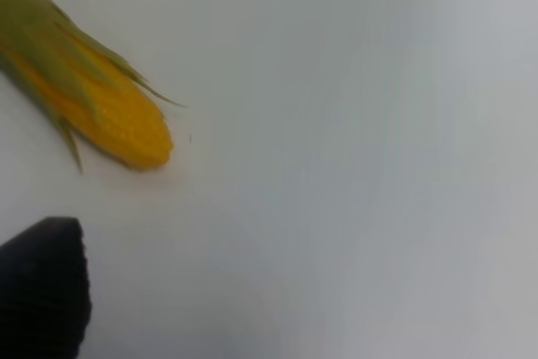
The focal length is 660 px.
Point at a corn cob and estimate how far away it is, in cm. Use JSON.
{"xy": [83, 98], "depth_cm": 38.1}
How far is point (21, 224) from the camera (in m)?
0.37
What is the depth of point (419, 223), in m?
0.38
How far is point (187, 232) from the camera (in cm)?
36.9
